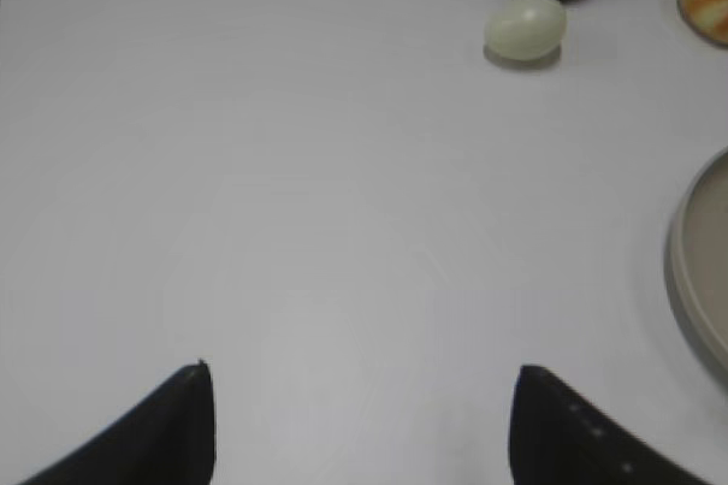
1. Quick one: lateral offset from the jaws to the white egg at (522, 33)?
right by 11.7 cm
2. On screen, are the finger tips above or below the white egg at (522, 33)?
below
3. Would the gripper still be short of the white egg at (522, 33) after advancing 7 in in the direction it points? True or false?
true
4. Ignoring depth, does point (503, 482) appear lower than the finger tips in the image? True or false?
true
